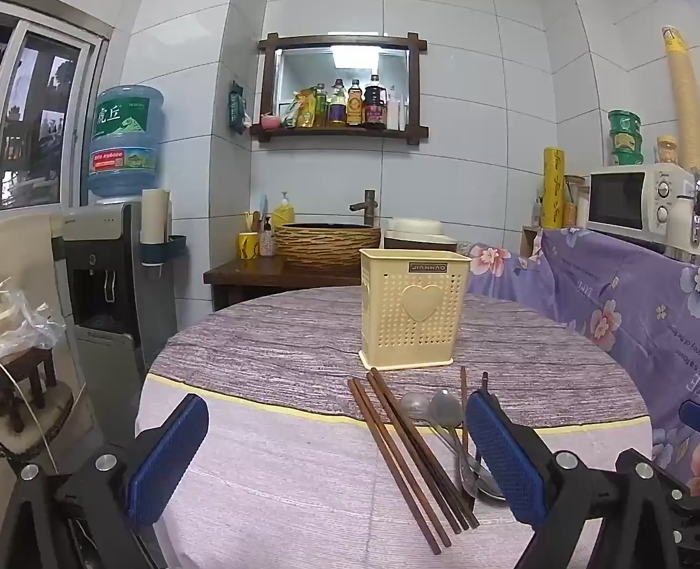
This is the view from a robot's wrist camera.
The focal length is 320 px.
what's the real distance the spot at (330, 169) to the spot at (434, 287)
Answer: About 43.3in.
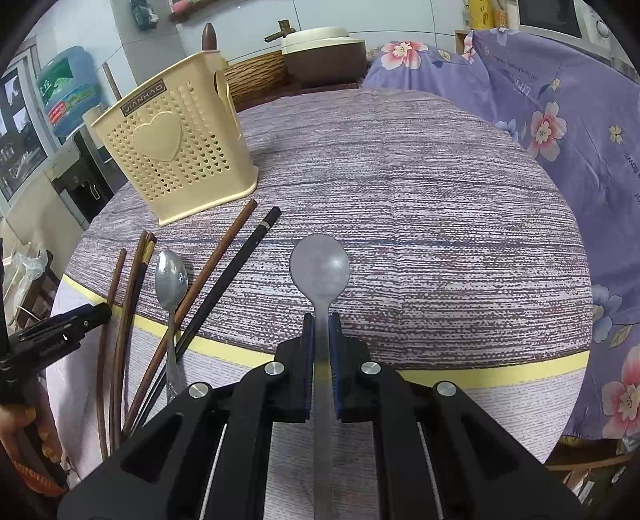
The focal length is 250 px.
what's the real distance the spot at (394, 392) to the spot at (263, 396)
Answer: About 1.5in.
